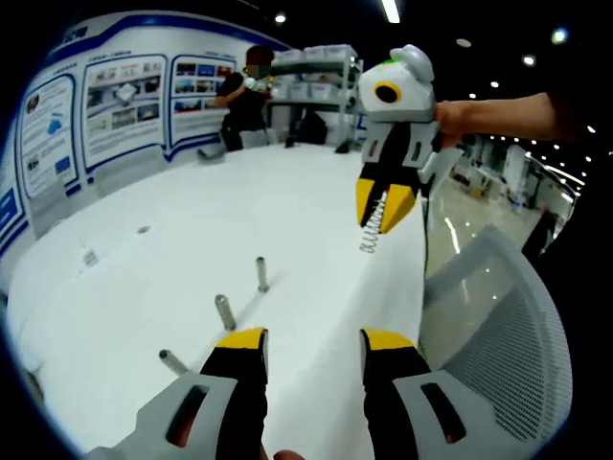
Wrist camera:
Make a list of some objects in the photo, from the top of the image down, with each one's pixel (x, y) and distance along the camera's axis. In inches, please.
white storage box: [300, 91], 84.1 in
white storage box: [320, 92], 80.0 in
metal cylinder: [262, 286], 10.9 in
metal cylinder: [222, 305], 7.6 in
metal cylinder: [166, 356], 4.9 in

